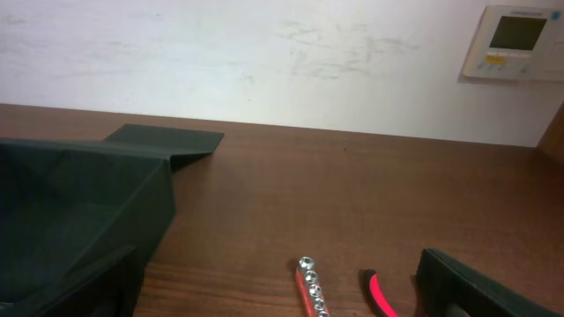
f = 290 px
Question: How far are the spot at <268, 33> and the spot at <156, 127> from each other, in millimetres? Number only.
Answer: 287

Question: What's the 3D distance the spot at <405, 100> to the spot at <550, 49>, in millimetres? Number only.
Answer: 255

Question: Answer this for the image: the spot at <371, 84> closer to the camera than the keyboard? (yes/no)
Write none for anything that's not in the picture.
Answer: none

Question: Estimate depth: the wall thermostat. [millimetres] Number only. Write none for anything that's not in the picture.
Answer: 514

Question: Locate a socket rail and estimate the distance from the camera (millimetres). Write none for anything that's not in the picture.
Answer: <310, 286>, 271 millimeters

